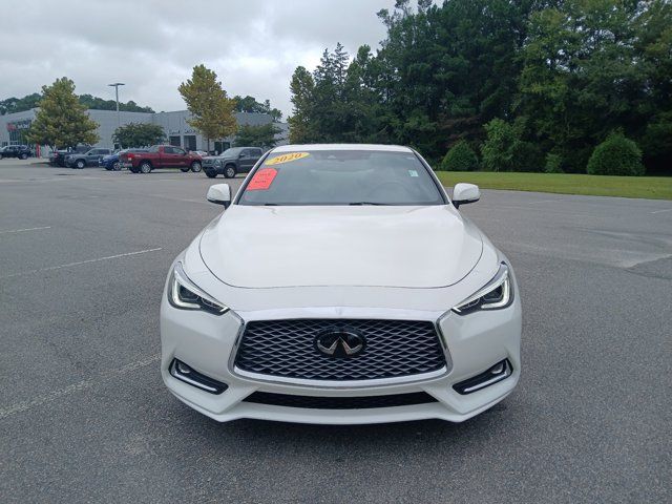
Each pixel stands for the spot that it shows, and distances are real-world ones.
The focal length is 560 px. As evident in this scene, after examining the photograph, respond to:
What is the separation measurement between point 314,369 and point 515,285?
4.08 feet

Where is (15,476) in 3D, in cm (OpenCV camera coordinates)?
(-147, 103, 256)

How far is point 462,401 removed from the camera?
2645 millimetres

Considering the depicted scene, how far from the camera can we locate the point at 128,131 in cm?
6912

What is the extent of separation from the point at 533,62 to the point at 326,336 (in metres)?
51.1

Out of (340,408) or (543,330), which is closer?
(340,408)

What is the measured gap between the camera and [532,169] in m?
47.4

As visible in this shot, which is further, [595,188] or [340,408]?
[595,188]

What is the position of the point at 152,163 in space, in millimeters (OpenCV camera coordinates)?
(-12235, -5925, 37312)

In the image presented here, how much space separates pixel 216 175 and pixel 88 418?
29.7 m

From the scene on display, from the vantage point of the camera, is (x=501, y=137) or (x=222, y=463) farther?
(x=501, y=137)

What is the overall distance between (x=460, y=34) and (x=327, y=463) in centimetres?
6016

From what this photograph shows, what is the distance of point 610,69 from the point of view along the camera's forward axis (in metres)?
40.0

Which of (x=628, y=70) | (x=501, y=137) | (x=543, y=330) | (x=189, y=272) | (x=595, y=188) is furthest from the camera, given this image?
(x=501, y=137)

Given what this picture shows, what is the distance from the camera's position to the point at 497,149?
4753 cm

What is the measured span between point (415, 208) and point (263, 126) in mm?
63651

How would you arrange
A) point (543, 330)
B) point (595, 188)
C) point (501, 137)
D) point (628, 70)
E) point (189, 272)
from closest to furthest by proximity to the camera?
1. point (189, 272)
2. point (543, 330)
3. point (595, 188)
4. point (628, 70)
5. point (501, 137)

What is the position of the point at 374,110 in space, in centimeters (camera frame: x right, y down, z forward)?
(395, -1456, 5762)

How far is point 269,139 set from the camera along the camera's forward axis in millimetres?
64750

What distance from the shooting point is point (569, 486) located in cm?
246

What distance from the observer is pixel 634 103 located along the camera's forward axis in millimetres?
41844

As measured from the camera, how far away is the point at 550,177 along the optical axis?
92.9 ft

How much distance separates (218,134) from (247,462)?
58.3m
